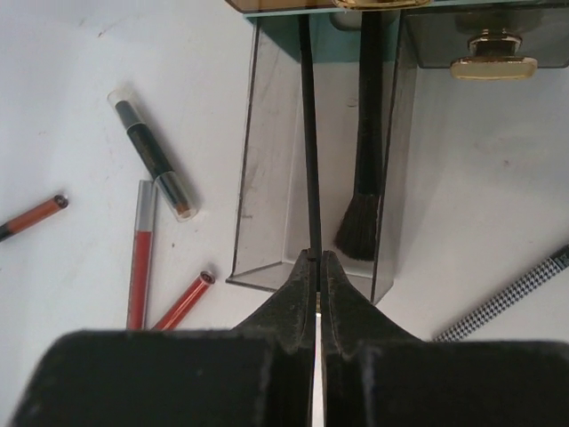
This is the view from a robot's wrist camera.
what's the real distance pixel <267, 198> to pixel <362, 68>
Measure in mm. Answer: It comes to 97 mm.
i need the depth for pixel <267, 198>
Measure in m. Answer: Estimated at 0.236 m.
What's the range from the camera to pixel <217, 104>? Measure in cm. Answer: Estimated at 29.3 cm.
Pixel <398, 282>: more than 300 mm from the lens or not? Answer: No
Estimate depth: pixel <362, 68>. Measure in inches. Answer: Roughly 8.9 in.
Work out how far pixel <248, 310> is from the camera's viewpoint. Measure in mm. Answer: The camera is 280 mm from pixel <248, 310>.
